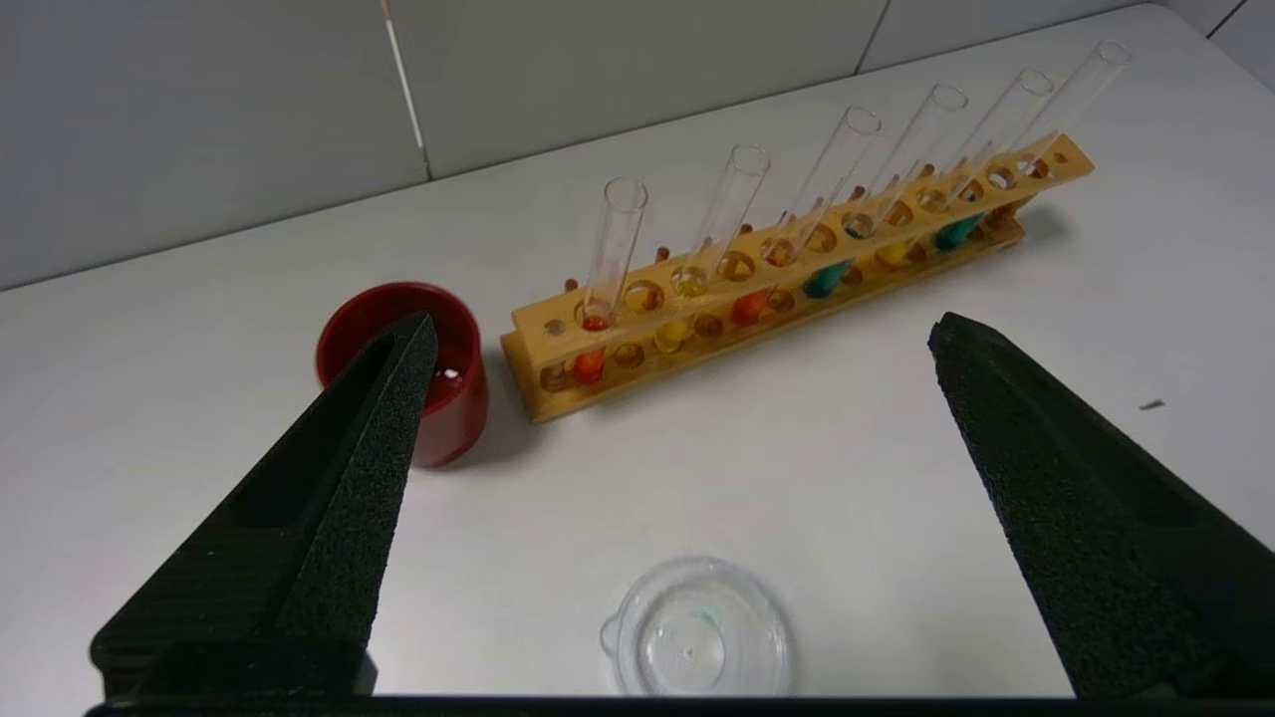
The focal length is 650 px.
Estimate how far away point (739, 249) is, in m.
0.378
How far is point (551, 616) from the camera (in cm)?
36.1
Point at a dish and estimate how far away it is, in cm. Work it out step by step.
Pixel: (698, 643)
Edge pixels: (602, 626), (790, 626)
Size in the image = 790 - 602 = 188 px
Physical size: about 10.8 cm
Distance = focal length * physical size / size in the image = 650 * 10.8 / 188 = 37.3 cm
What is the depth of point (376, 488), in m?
0.093
